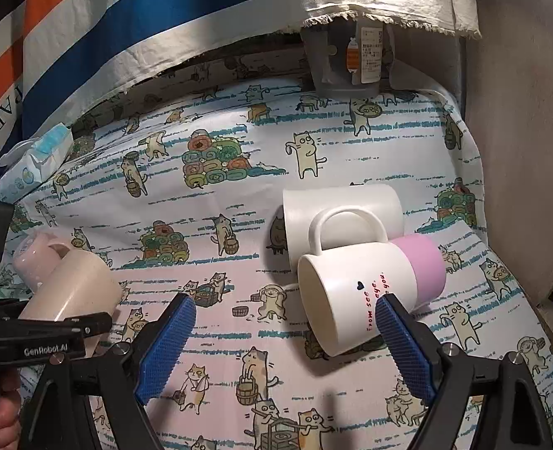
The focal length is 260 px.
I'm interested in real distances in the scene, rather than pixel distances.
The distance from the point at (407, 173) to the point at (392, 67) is 0.150 m.
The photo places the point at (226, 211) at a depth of 0.293 m.
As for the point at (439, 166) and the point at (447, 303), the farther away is the point at (439, 166).
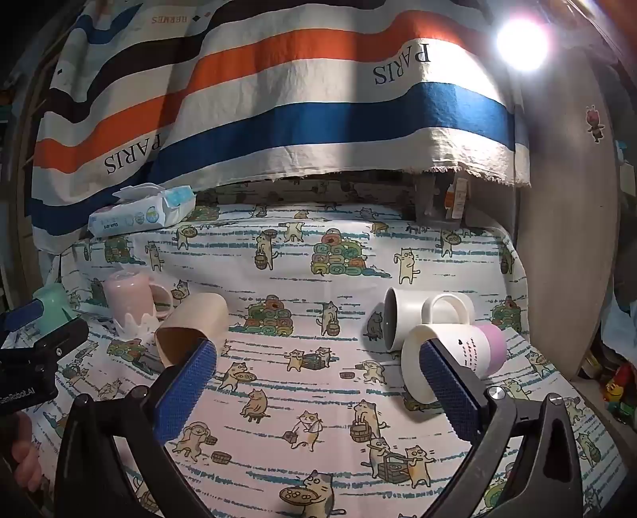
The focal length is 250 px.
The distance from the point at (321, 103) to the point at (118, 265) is 0.438 m.
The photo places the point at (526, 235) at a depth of 0.284 m.
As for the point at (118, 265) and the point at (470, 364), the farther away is the point at (118, 265).
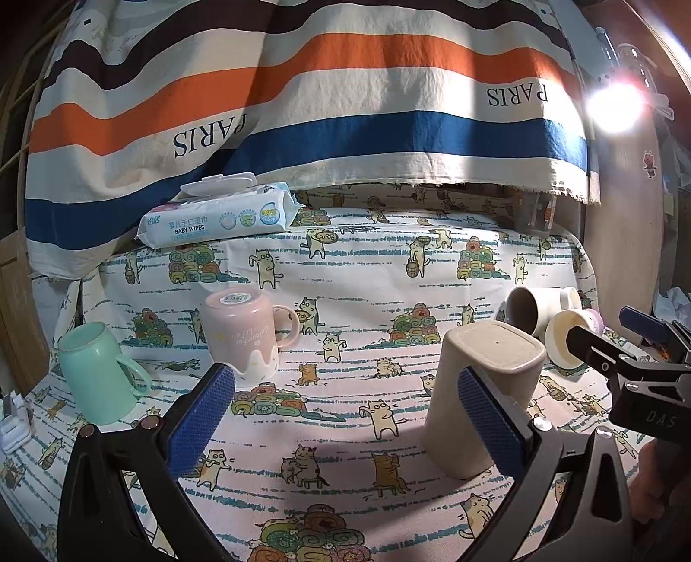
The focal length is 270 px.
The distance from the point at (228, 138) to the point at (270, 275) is 0.229 m.
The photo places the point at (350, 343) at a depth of 0.354 m.
